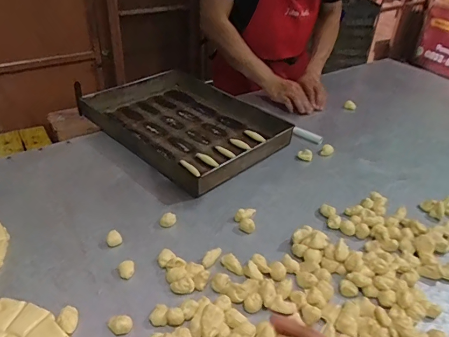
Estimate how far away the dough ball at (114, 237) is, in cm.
71.5
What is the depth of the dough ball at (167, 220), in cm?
76.4
